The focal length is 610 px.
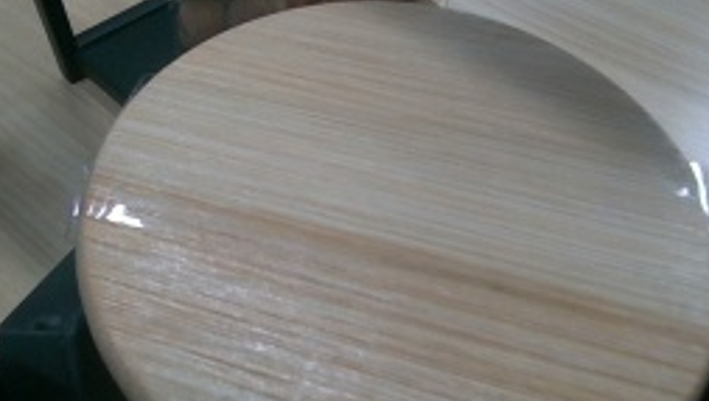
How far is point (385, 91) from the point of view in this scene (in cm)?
8.3

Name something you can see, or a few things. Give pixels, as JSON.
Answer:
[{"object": "glass jar", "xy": [393, 256]}]

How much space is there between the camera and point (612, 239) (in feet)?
0.236

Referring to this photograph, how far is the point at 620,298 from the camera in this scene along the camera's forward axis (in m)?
0.068

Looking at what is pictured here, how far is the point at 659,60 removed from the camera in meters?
0.338

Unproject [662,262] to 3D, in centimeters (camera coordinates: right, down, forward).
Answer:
(3.4, 0.7, 7.1)

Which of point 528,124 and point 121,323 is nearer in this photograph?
point 121,323

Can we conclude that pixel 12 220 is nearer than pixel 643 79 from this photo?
Yes

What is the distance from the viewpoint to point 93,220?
6.8cm

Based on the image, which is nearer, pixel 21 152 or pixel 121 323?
pixel 121 323

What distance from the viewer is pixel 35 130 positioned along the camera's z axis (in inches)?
10.59

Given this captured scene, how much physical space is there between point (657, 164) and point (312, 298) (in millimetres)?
47

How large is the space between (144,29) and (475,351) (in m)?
0.281

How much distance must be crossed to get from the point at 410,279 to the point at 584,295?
0.062 feet

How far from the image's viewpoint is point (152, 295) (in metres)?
0.063

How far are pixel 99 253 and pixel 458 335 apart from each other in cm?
4.0

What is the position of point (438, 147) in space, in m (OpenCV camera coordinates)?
(0.010, -0.007, 0.078)

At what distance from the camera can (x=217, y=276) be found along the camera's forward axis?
2.57 inches
